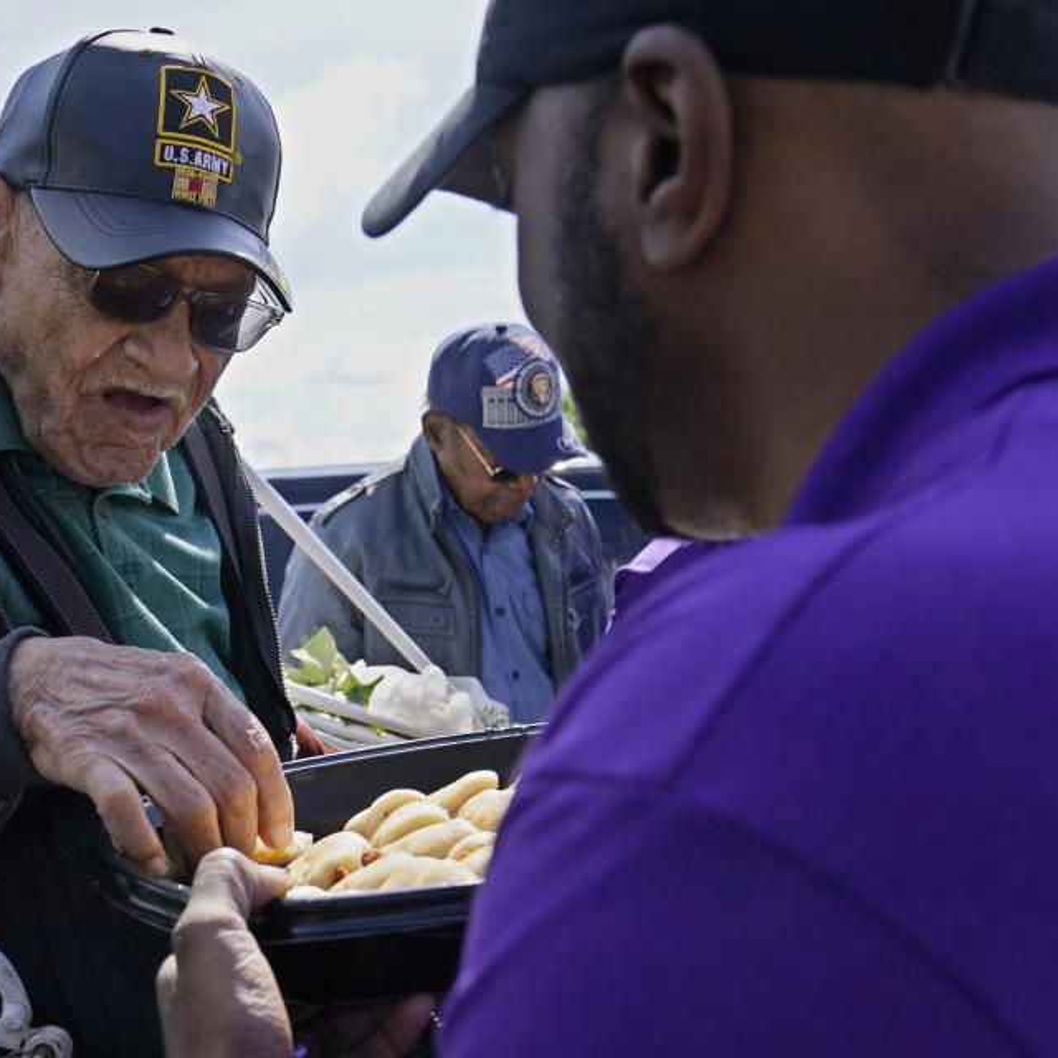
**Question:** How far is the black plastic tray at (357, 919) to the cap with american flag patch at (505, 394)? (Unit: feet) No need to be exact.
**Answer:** 6 feet.

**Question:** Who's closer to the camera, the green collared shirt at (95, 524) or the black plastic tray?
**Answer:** The black plastic tray.

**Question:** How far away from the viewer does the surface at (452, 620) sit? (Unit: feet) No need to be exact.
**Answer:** 10 feet.

